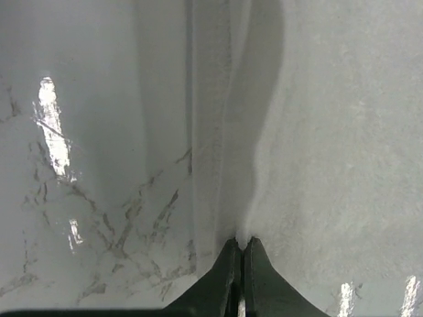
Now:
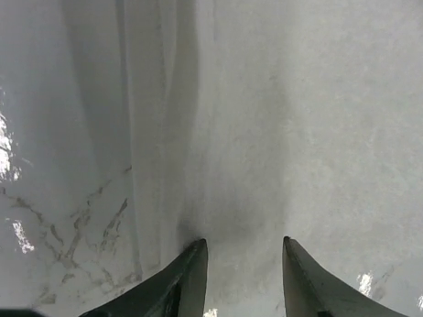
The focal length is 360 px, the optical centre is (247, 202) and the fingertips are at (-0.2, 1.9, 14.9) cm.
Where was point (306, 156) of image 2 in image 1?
[373, 141]
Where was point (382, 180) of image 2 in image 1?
out of view
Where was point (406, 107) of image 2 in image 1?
out of view
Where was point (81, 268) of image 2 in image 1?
[130, 259]
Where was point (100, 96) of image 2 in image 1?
[158, 83]
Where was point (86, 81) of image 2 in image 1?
[146, 67]
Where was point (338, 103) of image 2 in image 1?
[414, 85]
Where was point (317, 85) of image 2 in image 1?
[393, 63]
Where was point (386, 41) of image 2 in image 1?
out of view
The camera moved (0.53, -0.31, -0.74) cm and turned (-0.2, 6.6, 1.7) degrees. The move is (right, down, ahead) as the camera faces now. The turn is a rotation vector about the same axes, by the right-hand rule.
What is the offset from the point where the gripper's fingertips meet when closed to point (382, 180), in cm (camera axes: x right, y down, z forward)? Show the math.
Same point in image 1: out of view, so can't triangulate
Estimated depth ≈ 20.3 cm
Right of the camera = (x - centre x) * depth / focal length = (382 - 247) * 20.3 / 360 = 7.6 cm
Down from the camera = (y - centre y) * depth / focal length = (180 - 202) * 20.3 / 360 = -1.2 cm
From the fingertips = (right, down, depth) - fingertips = (7.6, -1.2, 20.3) - (-0.2, 1.9, 14.9) = (7.8, -3.1, 5.4) cm
Would closing now pinch that exact spot? no
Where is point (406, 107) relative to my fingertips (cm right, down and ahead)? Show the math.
Same point in image 1: out of view, so can't triangulate
Estimated depth ≈ 19.3 cm
Right of the camera = (x - centre x) * depth / focal length = (406 - 247) * 19.3 / 360 = 8.5 cm
Down from the camera = (y - centre y) * depth / focal length = (107 - 202) * 19.3 / 360 = -5.1 cm
From the fingertips = (right, down, depth) - fingertips = (8.5, -5.1, 19.3) - (-0.2, 1.9, 14.9) = (8.7, -7.0, 4.4) cm
Would closing now pinch that exact spot? no
